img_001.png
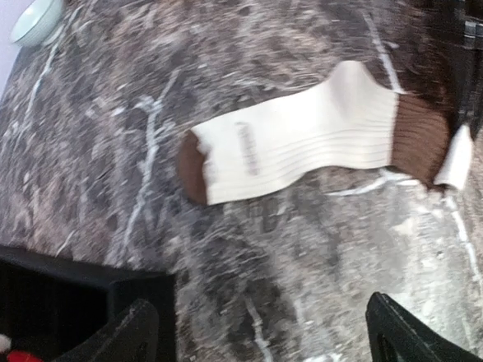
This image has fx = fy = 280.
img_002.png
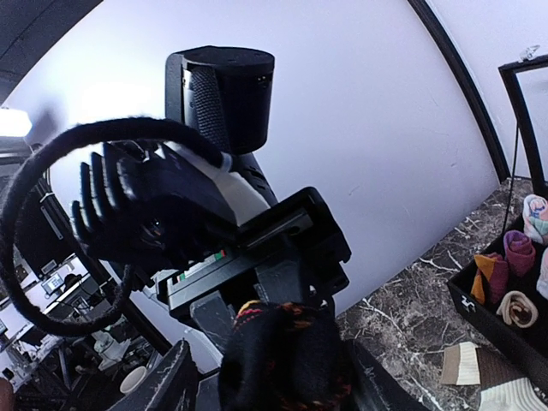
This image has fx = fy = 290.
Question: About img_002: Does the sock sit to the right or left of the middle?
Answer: Right

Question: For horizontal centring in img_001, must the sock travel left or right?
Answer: Left

